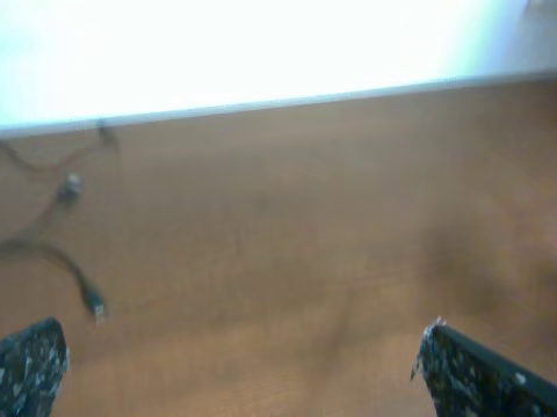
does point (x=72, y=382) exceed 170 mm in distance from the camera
Yes

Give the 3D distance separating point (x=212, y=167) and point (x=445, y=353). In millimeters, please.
444 mm

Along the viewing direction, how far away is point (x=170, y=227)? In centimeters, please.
40.9 cm

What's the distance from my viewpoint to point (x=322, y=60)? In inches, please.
26.5 in

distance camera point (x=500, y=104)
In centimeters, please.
74.4 cm

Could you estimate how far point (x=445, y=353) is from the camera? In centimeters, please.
9.1 cm

